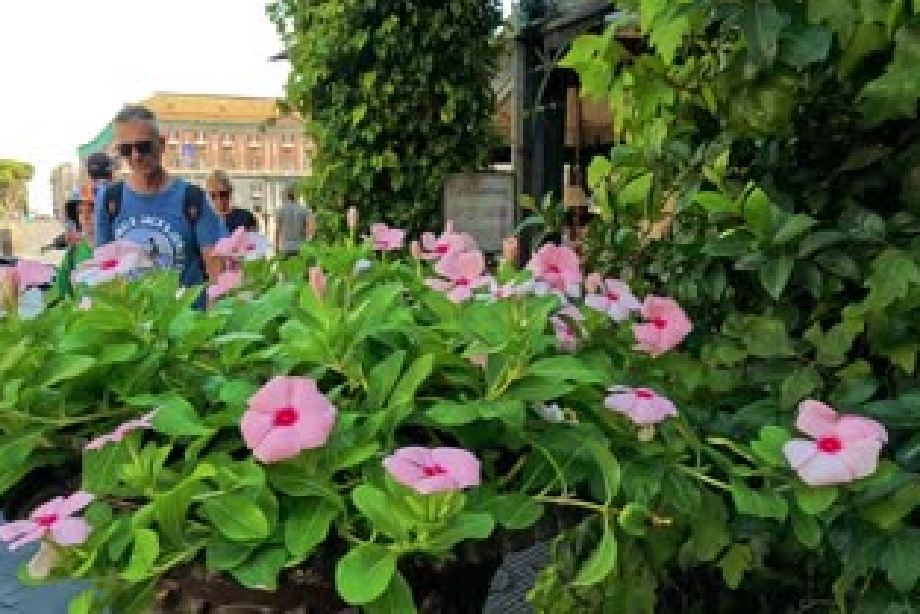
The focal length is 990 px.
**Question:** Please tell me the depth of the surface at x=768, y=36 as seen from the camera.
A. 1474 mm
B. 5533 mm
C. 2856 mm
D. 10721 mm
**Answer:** A

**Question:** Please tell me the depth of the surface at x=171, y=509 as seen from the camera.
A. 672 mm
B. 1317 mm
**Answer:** B

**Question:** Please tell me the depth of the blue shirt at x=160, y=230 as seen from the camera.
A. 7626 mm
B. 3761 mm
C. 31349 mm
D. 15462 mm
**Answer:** B

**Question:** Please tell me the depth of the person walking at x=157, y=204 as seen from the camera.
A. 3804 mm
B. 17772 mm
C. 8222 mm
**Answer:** A

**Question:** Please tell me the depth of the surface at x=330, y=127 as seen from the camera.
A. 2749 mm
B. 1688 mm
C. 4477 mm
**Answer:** C

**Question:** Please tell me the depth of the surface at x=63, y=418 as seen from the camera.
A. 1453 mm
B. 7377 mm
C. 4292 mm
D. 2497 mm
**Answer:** A

